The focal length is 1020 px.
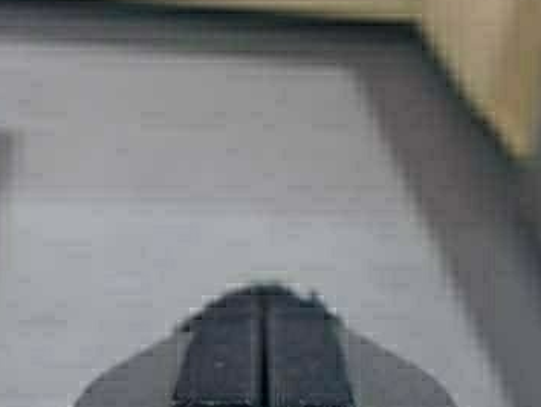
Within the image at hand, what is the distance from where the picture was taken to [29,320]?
2072 millimetres

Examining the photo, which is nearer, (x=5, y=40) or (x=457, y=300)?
(x=457, y=300)

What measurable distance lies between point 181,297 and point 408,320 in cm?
50.6

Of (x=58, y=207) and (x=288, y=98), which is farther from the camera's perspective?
(x=288, y=98)

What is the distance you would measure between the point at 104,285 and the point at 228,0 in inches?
65.43

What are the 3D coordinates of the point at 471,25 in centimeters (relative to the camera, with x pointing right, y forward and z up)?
(61.9, 315.7, 54.8)

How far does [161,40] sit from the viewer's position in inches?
139.20

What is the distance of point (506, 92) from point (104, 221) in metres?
1.20

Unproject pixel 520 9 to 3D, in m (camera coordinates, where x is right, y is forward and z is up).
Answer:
(0.678, 2.781, 0.524)

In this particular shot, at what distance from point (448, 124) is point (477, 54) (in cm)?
23.2

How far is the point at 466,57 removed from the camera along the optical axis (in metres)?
3.20

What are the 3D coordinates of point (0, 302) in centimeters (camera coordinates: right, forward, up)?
(-56.6, 211.9, -20.7)

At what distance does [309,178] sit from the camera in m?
2.78

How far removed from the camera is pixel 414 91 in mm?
3389

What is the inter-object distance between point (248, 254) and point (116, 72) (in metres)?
1.10

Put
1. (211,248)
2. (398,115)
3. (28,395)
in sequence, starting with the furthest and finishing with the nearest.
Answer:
(398,115), (211,248), (28,395)

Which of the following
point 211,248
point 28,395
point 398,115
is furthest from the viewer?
point 398,115

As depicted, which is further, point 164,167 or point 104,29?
point 104,29

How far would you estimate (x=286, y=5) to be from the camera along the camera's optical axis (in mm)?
3633

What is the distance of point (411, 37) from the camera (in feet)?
12.63

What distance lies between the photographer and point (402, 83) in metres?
3.43

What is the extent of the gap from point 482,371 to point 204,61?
1.69 meters

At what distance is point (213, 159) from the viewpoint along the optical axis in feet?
9.18
